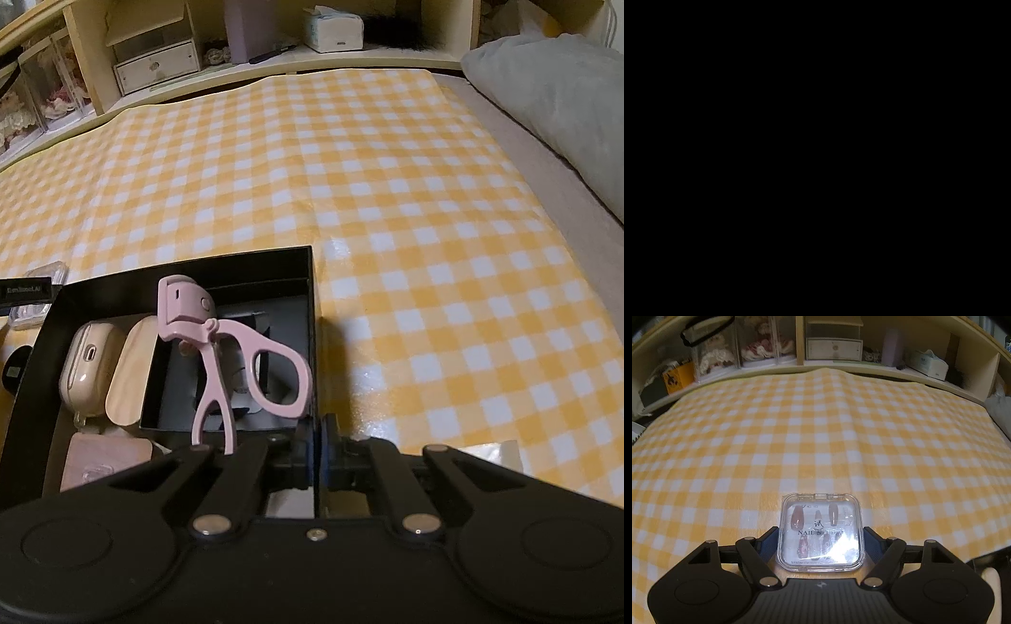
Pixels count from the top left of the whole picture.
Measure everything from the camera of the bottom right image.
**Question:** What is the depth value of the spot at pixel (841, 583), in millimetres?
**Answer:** I'd estimate 60 mm.

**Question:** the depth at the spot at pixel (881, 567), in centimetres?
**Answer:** About 7.1 cm from the camera.

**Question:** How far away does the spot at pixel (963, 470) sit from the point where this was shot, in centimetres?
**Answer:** Maybe 21.3 cm.

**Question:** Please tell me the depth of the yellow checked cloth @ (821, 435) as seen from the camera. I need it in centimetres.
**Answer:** Somewhere near 24.0 cm.

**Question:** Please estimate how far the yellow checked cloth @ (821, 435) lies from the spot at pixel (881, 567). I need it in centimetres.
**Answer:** That's roughly 20.4 cm.

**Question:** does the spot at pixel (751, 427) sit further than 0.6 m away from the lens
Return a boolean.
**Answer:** False

